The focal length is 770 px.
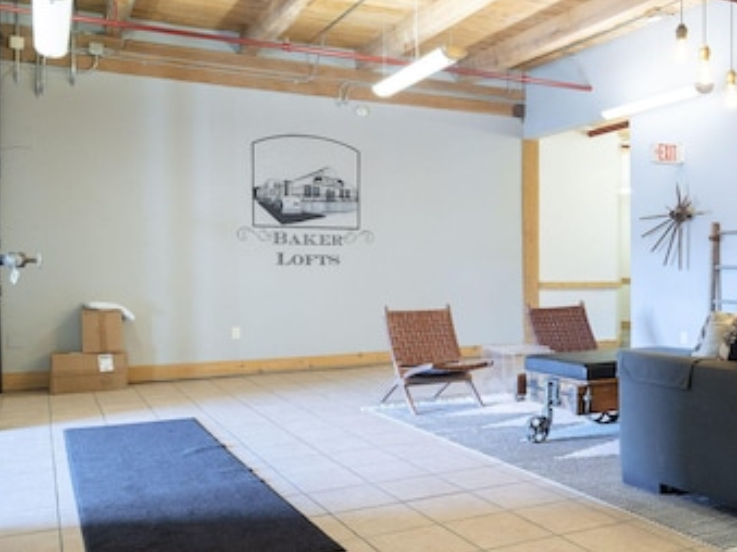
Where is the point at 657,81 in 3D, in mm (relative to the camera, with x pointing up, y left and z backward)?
(1882, -2809, -7338)

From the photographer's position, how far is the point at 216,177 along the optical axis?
26.6 feet

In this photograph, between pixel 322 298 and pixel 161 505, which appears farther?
pixel 322 298

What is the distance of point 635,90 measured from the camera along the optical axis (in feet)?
25.0

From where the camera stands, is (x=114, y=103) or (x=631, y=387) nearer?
(x=631, y=387)

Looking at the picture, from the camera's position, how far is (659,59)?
7.32m

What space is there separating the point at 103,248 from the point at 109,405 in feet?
6.00

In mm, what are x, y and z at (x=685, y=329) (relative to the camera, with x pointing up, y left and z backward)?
(-498, -2974, -6937)

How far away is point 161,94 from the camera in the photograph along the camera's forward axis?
7951 millimetres

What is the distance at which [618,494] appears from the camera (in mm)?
3501

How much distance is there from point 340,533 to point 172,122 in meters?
5.74

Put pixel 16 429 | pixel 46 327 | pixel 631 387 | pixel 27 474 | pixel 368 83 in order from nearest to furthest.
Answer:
1. pixel 631 387
2. pixel 27 474
3. pixel 16 429
4. pixel 46 327
5. pixel 368 83

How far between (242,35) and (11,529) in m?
6.04

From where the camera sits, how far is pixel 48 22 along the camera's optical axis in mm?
4988

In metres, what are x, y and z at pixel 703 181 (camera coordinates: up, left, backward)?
(0.86, -3.04, -6.77)

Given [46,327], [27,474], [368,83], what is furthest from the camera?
[368,83]

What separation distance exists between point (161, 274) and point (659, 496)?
223 inches

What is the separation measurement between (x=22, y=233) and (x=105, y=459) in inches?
142

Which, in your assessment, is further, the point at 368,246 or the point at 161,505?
the point at 368,246

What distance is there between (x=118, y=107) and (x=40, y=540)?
17.7 ft

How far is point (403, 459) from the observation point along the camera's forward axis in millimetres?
4378

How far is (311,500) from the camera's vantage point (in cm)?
365

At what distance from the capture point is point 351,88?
8.71 metres
